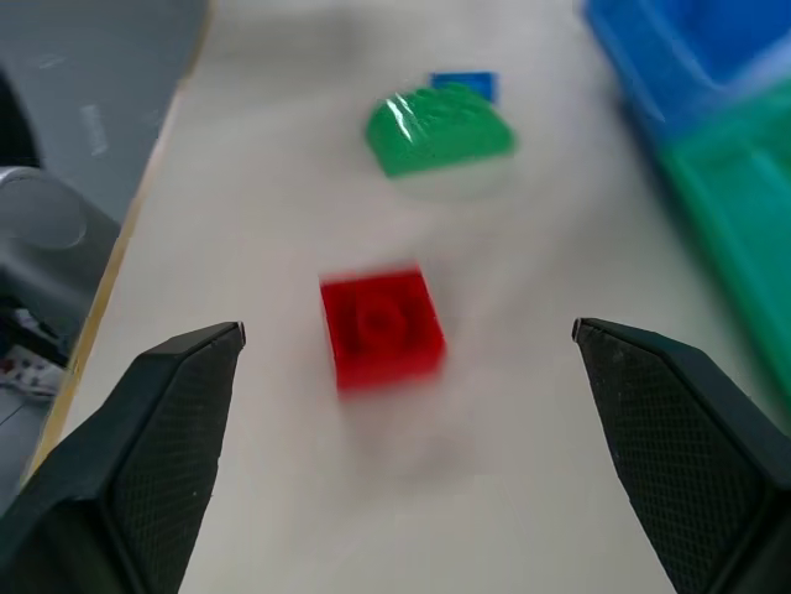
Hey, the place where the red block at <383, 324> is: how would the blue block at <482, 83> have to move to get there, in the camera's left/right, up/down and forward/back? Round it. Left: 5 cm / down: 11 cm / back: 9 cm.
Check this for me: is the red block at <383, 324> narrower than 1 cm? Return a boolean. False
